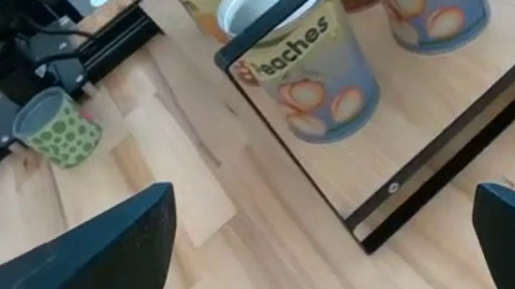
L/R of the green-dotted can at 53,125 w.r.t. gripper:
left
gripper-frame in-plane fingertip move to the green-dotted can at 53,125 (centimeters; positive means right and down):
[-23.6, 11.2]
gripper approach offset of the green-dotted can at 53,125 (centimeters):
33.4
